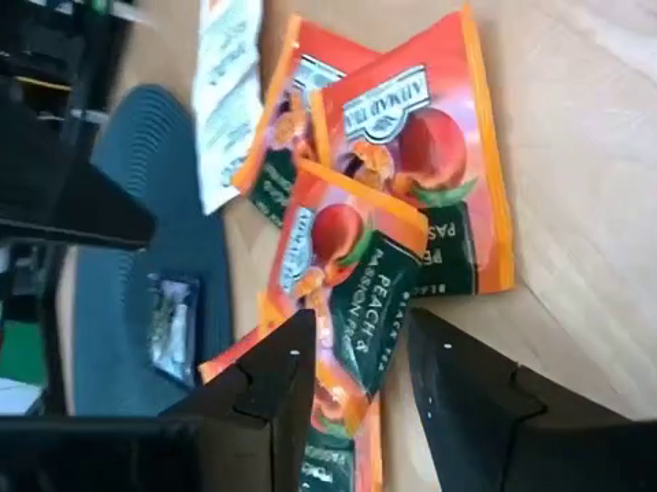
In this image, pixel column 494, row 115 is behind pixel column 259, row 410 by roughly 47 millimetres.
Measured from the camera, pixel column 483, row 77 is 104 millimetres away.
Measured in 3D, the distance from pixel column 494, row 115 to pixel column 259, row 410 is 85 millimetres.
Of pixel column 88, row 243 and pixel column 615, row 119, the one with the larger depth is pixel column 88, row 243.
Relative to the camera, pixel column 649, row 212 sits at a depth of 80 millimetres.
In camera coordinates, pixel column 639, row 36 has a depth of 83 millimetres.
